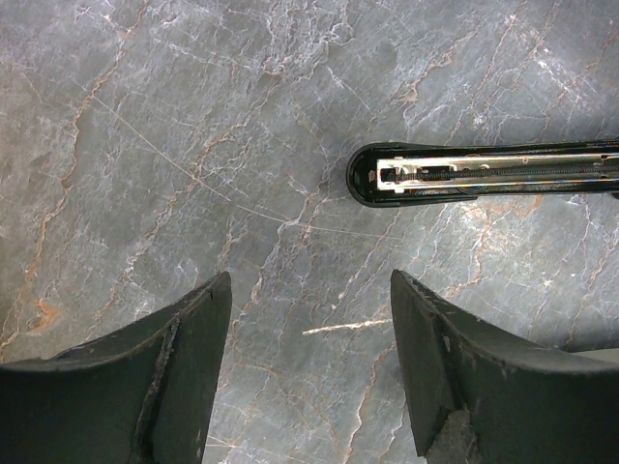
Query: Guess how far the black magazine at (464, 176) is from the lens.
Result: It's roughly 6.9 in from the lens.
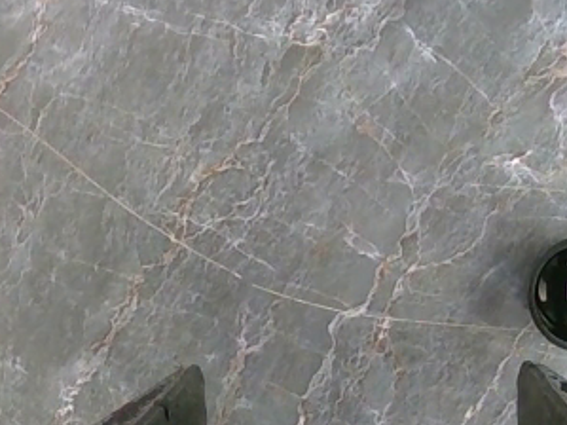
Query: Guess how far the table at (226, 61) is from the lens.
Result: It's roughly 8.2 in from the lens.
